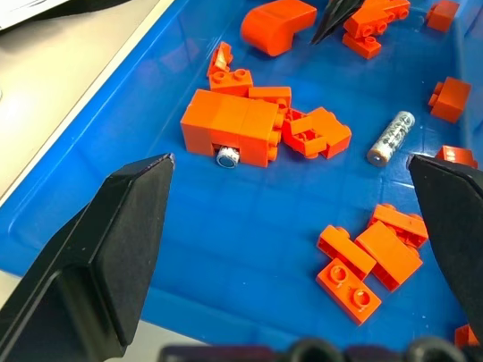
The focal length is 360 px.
The true width of the battery at pixel (x=391, y=140) is 14 millimeters.
The span of the orange brick at pixel (x=345, y=288) from edge to edge is 15 millimeters.
Of the orange brick at pixel (x=345, y=288) and the battery at pixel (x=391, y=140), the more distant from the viewpoint is the battery.
